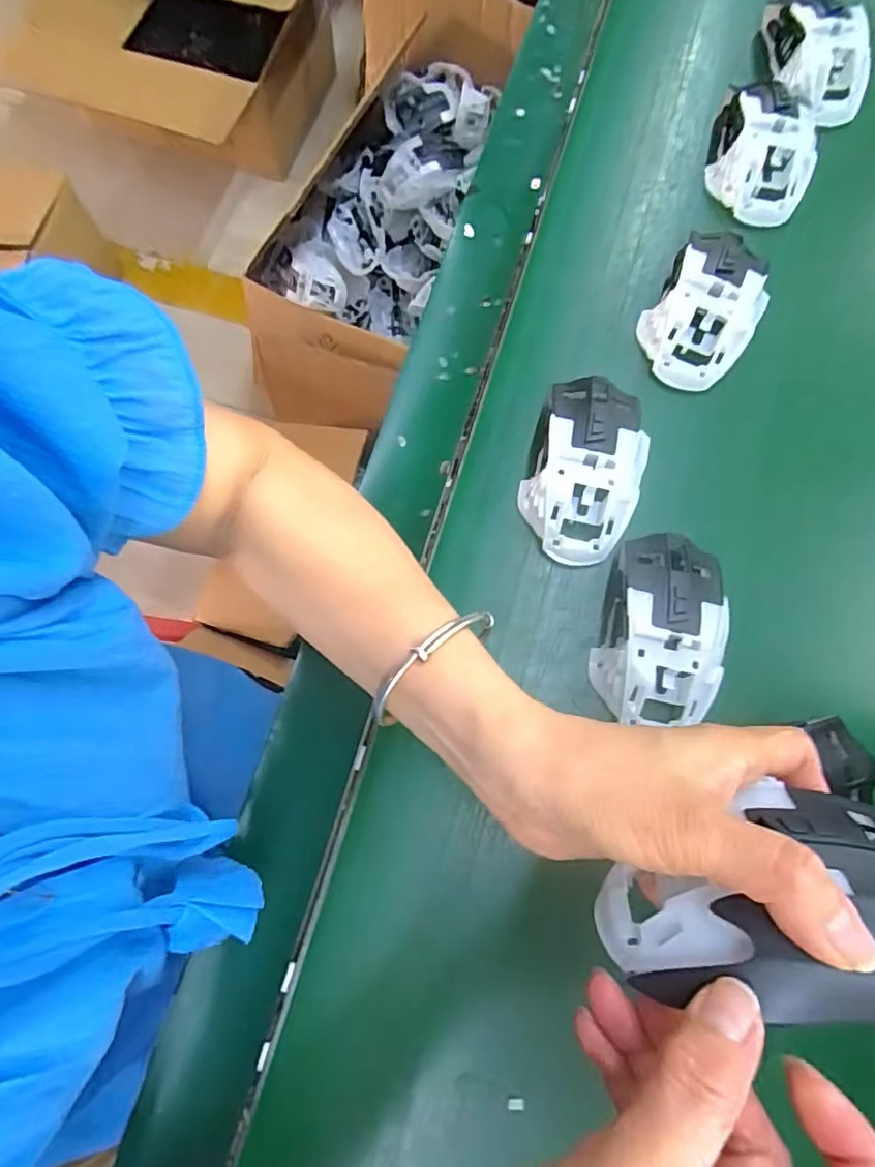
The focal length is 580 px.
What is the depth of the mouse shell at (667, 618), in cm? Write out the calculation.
Edges: (658, 533), (659, 726)
Real span ≈ 10.6 cm
Apparent span = √((659 − 658)² + (726 − 533)²) = 193 px
Distance = focal length × real span / apparent span = 580 × 10.6 / 193 = 31.9 cm
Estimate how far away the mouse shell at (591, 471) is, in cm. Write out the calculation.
Edges: (610, 381), (559, 564)
Real span ≈ 11.3 cm
Apparent span = √((610 − 559)² + (564 − 381)²) = 190 px
Distance = focal length × real span / apparent span = 580 × 11.3 / 190 = 34.5 cm
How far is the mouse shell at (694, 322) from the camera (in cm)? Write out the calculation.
Edges: (743, 241), (658, 381)
Real span ≈ 10.6 cm
Apparent span = √((743 − 658)² + (381 − 241)²) = 164 px
Distance = focal length × real span / apparent span = 580 × 10.6 / 164 = 37.5 cm
